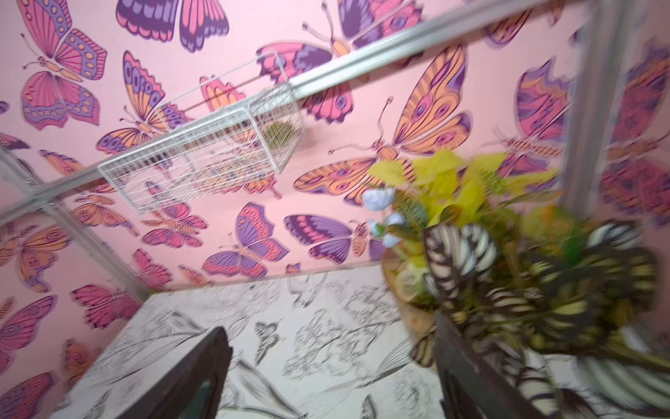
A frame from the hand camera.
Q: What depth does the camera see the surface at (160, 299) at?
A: 756 mm
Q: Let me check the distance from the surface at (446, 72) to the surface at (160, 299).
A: 948 mm
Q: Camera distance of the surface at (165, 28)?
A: 406 mm
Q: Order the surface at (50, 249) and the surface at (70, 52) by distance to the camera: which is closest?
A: the surface at (70, 52)
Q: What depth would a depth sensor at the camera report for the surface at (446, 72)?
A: 373 mm
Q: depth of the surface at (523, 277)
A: 219 mm
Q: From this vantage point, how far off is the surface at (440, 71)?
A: 373 mm
